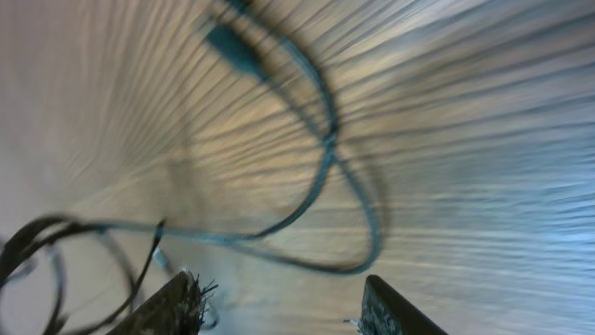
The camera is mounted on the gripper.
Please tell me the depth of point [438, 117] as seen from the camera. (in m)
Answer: 0.124 metres
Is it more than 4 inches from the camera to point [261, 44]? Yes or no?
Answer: yes
